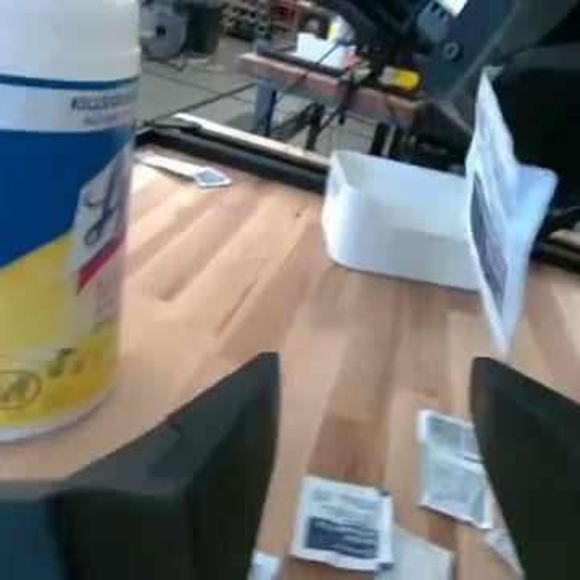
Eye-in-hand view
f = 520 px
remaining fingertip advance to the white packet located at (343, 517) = 12 cm
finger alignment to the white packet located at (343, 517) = 1 cm to the left, 15 cm down
